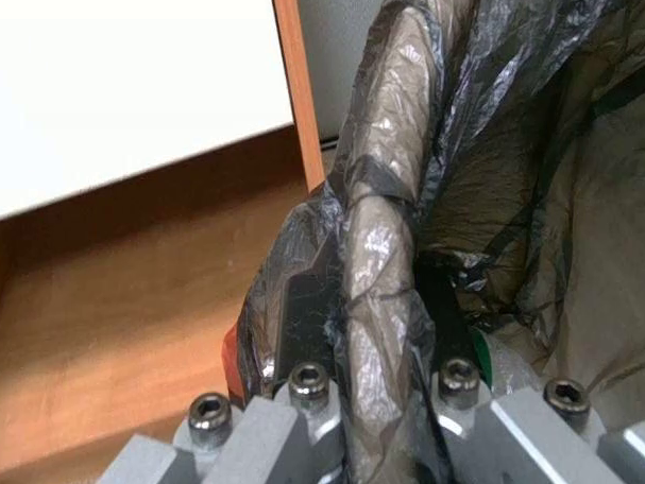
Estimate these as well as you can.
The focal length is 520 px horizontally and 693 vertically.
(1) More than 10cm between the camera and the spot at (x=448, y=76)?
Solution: Yes.
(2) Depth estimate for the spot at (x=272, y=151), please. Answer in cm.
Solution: 65.7cm.
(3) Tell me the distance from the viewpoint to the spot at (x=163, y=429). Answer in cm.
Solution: 49.6cm.
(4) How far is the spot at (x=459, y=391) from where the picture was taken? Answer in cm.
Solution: 9.9cm.
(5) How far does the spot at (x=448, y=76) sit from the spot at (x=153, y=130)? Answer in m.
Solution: 0.249m.
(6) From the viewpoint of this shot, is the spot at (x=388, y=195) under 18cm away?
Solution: Yes.
